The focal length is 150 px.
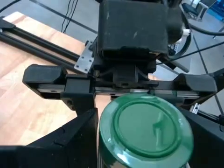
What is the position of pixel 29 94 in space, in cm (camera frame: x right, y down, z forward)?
(-22.7, 2.9, 42.5)

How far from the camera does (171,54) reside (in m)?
0.706

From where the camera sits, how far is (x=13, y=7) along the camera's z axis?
1.949 m

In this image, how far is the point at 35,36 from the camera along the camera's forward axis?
54.4 cm

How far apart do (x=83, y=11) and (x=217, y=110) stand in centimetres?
274.8

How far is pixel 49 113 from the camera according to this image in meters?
0.413

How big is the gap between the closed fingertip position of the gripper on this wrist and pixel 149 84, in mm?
52

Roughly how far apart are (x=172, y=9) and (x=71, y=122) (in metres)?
0.098

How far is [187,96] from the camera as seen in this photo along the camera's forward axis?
0.145 meters

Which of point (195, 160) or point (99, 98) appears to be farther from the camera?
point (99, 98)

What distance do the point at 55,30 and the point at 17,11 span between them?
5.726 feet

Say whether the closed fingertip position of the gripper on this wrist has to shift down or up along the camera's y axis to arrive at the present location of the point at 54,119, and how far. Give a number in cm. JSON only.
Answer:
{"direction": "down", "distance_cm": 7.5}

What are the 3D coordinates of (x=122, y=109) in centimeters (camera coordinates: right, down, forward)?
(0.5, 1.3, 7.6)

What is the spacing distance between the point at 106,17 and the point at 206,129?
0.087 meters

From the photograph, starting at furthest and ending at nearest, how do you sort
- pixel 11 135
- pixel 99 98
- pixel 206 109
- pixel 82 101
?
pixel 206 109
pixel 99 98
pixel 11 135
pixel 82 101

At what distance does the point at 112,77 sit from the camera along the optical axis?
148mm

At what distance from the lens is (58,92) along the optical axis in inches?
6.42

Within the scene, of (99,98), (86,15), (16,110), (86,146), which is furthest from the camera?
(86,15)

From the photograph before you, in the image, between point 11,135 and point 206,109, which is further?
point 206,109

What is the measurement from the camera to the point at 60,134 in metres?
0.068

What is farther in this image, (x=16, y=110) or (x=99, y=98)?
(x=99, y=98)

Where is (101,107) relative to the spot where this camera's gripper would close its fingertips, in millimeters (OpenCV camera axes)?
(-49, 55, 377)

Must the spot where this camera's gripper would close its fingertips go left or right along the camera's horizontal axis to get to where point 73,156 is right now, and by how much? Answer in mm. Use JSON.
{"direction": "left", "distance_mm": 33}

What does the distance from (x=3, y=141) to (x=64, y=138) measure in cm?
36.2

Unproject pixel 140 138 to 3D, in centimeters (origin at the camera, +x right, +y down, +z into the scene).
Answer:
(1.3, 2.4, 6.6)

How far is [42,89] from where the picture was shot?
0.151 m

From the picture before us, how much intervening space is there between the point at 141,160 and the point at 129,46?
0.216ft
